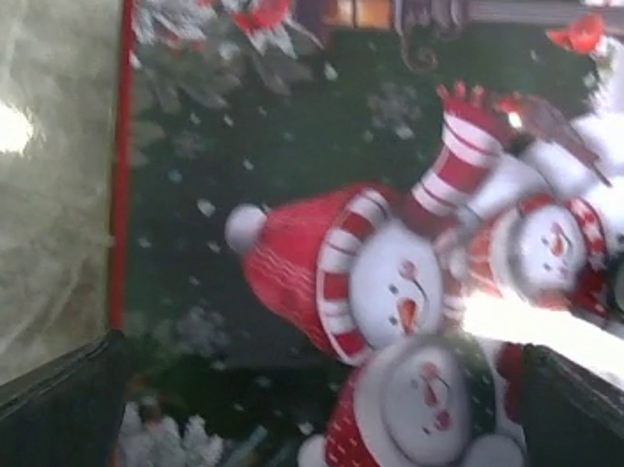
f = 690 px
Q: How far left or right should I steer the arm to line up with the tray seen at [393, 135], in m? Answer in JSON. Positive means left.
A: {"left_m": -0.015}
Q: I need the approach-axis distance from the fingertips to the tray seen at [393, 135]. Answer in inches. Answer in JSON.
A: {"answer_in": 1.6}
